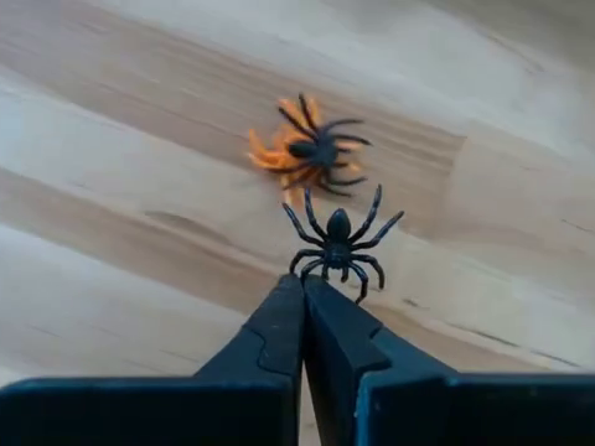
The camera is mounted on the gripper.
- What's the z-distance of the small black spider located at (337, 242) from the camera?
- ~13.3 centimeters
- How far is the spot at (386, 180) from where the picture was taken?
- ~13.9 centimeters
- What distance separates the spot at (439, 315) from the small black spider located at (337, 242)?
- ~4.5 centimeters
